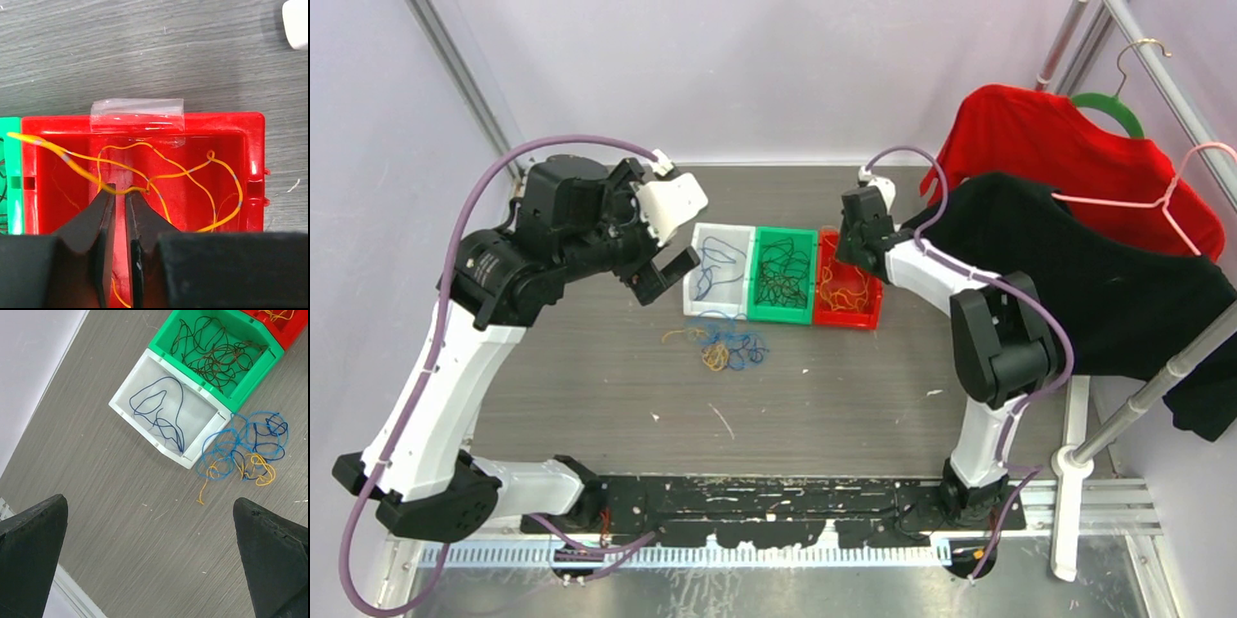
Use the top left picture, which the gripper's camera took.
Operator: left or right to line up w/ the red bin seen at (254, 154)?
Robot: right
